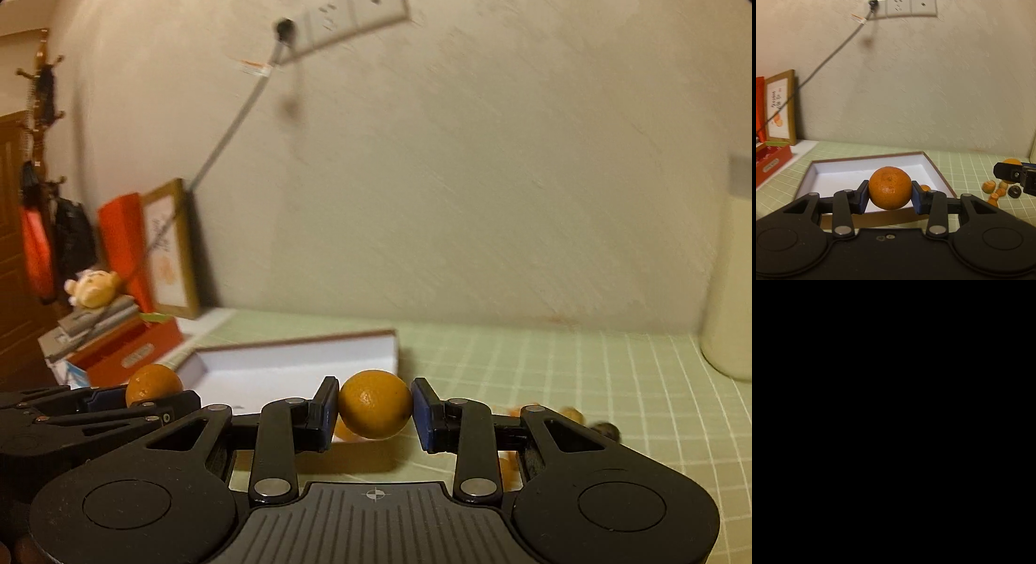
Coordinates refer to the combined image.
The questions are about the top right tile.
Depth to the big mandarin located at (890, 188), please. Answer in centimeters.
roughly 12.6 centimeters
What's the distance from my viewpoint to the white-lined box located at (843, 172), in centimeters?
roughly 44.3 centimeters
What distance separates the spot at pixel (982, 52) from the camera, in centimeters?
roughly 43.5 centimeters
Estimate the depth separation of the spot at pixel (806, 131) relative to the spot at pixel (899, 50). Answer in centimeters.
roughly 19.8 centimeters
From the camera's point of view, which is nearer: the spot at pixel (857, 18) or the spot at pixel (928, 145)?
the spot at pixel (857, 18)
